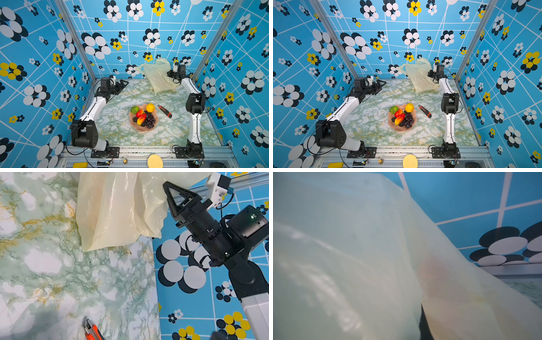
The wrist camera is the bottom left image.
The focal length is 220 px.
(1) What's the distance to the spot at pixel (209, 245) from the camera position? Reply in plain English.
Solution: The depth of the spot at pixel (209, 245) is 50.6 cm.
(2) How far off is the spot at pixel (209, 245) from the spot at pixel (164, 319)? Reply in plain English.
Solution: The distance separating the spot at pixel (164, 319) and the spot at pixel (209, 245) is roughly 47.0 cm.
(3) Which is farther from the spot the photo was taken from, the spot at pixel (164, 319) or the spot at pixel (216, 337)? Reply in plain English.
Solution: Given the spot at pixel (164, 319) and the spot at pixel (216, 337), the farther one from the lens is the spot at pixel (164, 319).
